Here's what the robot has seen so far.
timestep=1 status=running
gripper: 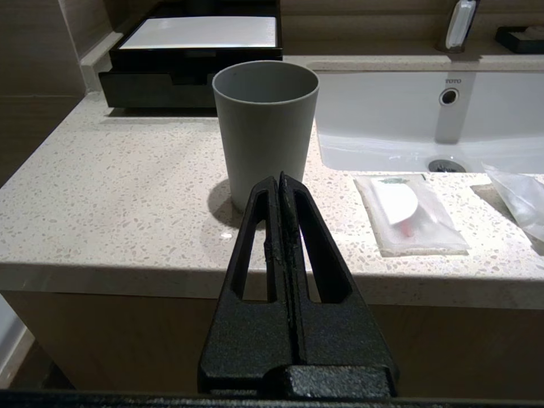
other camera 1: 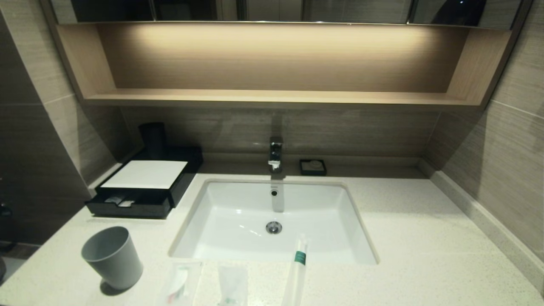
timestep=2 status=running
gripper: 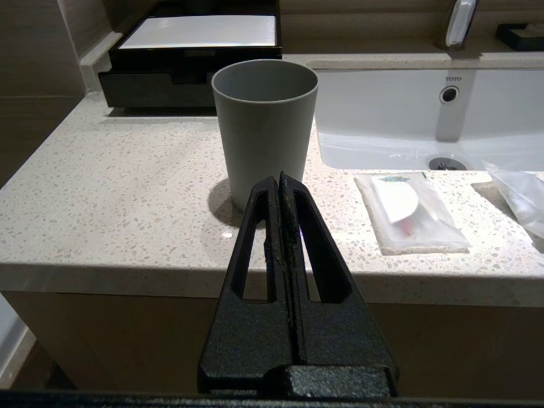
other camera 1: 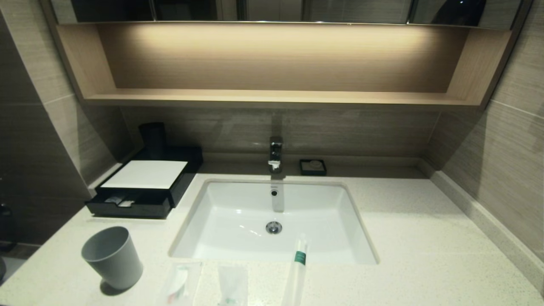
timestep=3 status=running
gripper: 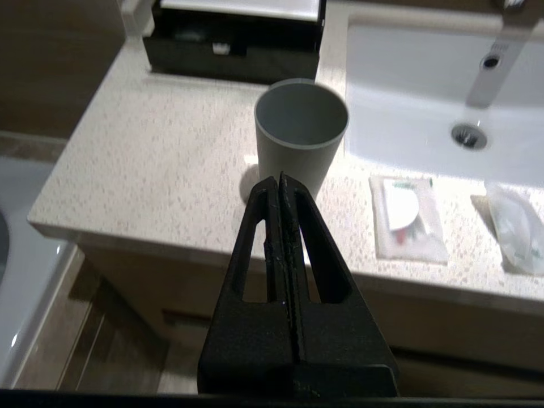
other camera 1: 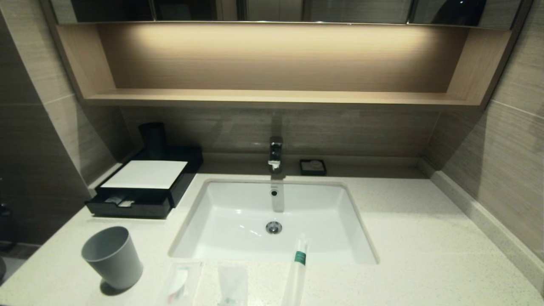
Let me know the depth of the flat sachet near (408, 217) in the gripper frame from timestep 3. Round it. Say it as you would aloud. thirty-seven centimetres
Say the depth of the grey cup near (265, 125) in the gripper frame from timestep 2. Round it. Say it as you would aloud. twenty-four centimetres
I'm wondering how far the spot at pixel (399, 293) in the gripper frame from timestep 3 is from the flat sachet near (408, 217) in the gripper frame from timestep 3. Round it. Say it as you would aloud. eight centimetres
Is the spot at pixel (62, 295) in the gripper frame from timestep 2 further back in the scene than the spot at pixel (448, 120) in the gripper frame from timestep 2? nope
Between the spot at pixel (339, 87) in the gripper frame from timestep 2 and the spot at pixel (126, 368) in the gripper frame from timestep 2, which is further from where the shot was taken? the spot at pixel (339, 87) in the gripper frame from timestep 2
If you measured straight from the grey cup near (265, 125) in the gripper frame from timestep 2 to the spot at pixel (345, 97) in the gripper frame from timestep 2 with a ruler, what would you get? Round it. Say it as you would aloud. forty-two centimetres
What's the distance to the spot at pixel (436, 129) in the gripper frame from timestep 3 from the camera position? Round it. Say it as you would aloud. sixty-six centimetres
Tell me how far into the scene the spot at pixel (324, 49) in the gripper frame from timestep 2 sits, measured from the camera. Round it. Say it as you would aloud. sixty-three centimetres
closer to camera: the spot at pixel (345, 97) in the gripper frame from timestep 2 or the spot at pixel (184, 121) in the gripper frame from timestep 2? the spot at pixel (184, 121) in the gripper frame from timestep 2
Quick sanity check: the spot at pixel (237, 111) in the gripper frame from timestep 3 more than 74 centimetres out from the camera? nope
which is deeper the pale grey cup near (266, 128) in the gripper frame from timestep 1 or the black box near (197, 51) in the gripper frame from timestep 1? the black box
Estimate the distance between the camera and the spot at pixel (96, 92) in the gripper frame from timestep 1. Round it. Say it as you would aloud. fifty centimetres
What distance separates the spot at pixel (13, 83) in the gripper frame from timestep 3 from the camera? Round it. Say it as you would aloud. sixty-two centimetres
